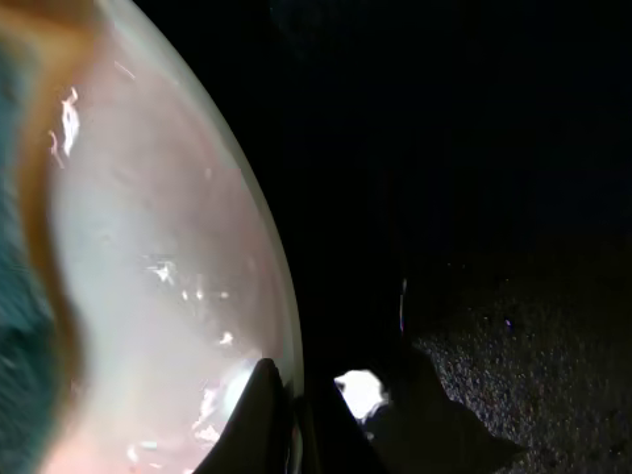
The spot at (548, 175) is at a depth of 3 in.
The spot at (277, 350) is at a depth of 4 in.
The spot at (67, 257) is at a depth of 4 in.
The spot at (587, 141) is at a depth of 3 in.
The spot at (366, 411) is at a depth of 4 in.
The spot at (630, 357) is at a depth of 4 in.
